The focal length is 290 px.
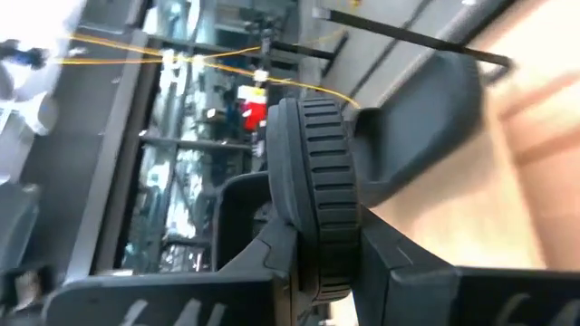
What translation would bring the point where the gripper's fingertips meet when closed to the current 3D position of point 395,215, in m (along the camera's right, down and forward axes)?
(0.105, 0.041, 0.228)

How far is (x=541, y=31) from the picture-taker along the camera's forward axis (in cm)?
23.8

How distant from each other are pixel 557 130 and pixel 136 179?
3812 mm

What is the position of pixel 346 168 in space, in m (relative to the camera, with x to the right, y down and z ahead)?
(0.016, 0.002, 0.089)

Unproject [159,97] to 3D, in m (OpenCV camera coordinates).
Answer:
(-1.718, -0.838, 3.690)

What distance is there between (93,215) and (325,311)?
3.311 m

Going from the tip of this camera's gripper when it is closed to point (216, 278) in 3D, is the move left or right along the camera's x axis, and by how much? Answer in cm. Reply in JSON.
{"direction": "left", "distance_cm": 2.0}

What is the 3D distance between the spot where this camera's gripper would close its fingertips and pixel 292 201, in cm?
2.6

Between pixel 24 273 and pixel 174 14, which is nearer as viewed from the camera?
pixel 24 273

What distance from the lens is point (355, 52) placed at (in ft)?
9.435

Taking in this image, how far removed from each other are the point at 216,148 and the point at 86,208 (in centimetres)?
152.7

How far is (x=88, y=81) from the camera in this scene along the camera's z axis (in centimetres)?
346.7

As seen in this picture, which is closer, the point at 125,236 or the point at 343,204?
the point at 343,204

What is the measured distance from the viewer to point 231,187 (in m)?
0.202

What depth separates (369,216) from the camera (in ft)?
0.296

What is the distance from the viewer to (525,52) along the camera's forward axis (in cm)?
24.9

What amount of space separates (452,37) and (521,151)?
0.145 metres

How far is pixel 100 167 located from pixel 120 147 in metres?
0.322

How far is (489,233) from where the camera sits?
0.706ft

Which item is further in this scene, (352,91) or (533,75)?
(352,91)

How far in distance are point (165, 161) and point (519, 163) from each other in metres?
3.791

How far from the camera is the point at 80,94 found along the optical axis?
3.400 m

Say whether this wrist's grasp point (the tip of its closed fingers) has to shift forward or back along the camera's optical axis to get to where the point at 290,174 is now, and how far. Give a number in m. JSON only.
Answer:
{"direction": "back", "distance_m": 0.019}

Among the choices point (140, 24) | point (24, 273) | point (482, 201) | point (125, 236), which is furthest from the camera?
point (140, 24)

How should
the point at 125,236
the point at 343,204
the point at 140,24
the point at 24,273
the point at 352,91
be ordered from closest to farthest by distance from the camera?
the point at 343,204 < the point at 24,273 < the point at 352,91 < the point at 125,236 < the point at 140,24

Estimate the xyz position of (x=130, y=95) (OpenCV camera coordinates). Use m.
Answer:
(-1.991, -0.828, 3.539)

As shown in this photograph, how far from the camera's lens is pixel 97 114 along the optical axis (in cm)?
338.9
